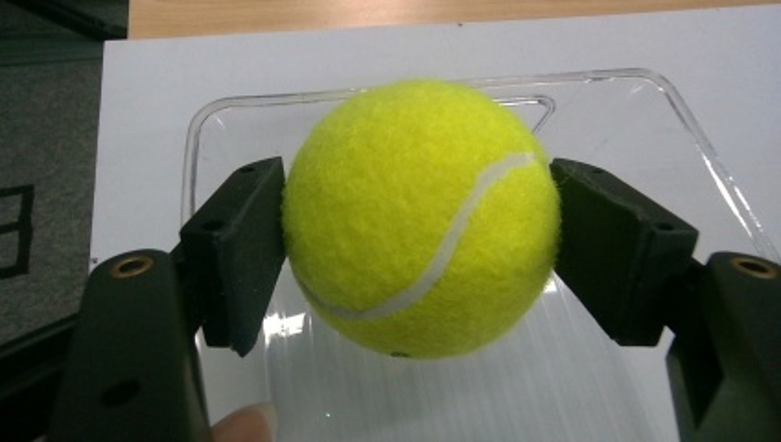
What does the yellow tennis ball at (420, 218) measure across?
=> 66 mm or so.
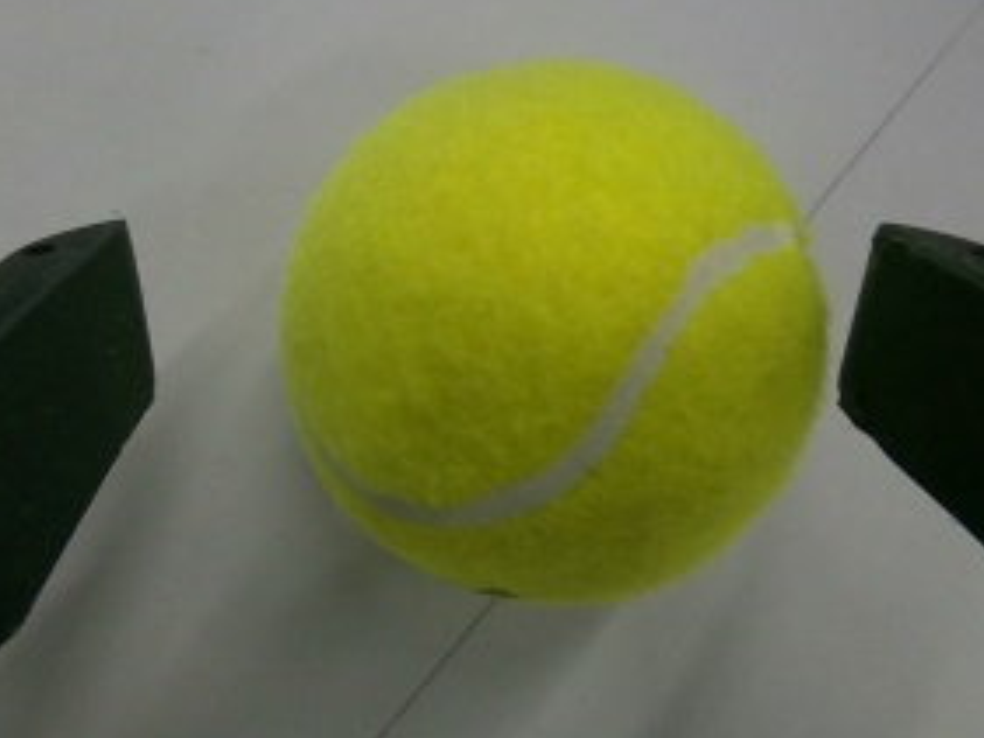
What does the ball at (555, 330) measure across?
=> 56 mm or so.
